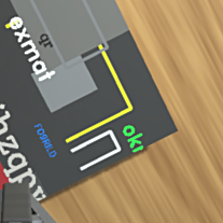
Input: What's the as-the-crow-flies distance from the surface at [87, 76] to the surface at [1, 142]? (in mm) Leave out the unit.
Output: 53
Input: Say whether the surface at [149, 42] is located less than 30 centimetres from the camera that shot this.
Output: yes
